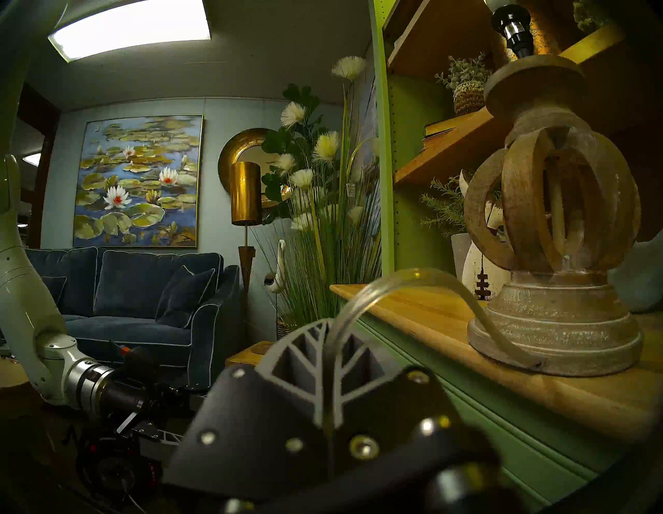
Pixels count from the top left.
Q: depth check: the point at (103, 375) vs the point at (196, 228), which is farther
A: The point at (196, 228), by depth.
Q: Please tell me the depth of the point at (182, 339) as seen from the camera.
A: Roughly 1.20 metres from the viewpoint.
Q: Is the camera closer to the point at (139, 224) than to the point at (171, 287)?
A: No.
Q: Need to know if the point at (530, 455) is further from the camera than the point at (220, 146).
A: No.
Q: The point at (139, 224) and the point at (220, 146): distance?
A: 0.98 metres or so.
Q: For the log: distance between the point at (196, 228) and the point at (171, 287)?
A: Best guess: 0.72 metres.
